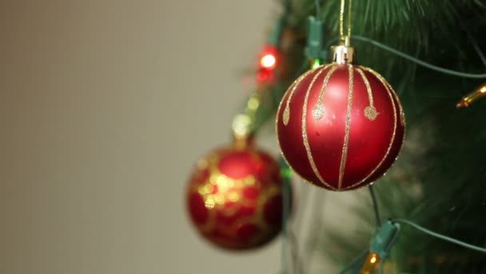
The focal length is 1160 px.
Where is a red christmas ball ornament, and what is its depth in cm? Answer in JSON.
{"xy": [340, 123], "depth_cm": 53.6}
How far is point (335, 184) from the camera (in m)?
0.547
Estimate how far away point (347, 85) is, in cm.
53.8
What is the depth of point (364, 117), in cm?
53.6
